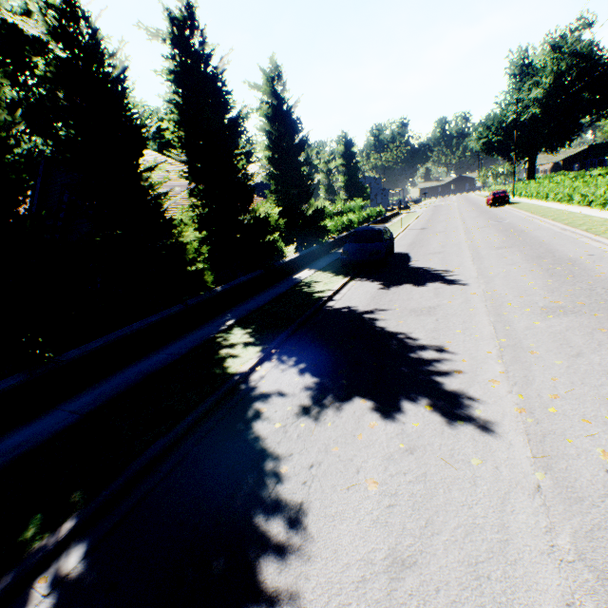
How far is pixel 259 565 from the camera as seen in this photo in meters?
2.67

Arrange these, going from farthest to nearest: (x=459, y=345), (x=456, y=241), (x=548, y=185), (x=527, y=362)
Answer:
(x=548, y=185) → (x=456, y=241) → (x=459, y=345) → (x=527, y=362)

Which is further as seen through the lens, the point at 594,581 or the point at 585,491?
the point at 585,491

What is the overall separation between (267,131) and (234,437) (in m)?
17.2

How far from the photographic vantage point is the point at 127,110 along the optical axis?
8328mm

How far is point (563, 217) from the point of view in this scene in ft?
60.3

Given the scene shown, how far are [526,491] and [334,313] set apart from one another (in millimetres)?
6043

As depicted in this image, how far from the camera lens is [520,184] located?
4072 centimetres

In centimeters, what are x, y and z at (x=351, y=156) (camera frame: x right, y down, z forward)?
(908, -2797, 5756)

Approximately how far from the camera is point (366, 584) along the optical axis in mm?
2408

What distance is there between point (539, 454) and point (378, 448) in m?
1.69

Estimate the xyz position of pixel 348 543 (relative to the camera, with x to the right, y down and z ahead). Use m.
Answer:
(0.40, 2.15, 2.72)

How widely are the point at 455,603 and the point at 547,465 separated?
5.77 feet

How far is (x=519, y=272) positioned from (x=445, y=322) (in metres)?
4.73

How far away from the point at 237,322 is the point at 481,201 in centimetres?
5105

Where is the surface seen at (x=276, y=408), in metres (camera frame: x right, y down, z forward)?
(-0.43, 1.65, 4.83)

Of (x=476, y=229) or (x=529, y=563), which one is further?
(x=476, y=229)

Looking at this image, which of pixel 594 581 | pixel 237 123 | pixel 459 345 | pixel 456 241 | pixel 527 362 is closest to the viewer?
pixel 594 581

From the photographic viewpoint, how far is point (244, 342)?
7352 millimetres

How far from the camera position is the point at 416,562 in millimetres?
2494

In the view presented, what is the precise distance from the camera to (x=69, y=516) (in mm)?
3348

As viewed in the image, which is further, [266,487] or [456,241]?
[456,241]

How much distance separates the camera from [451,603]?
221 centimetres
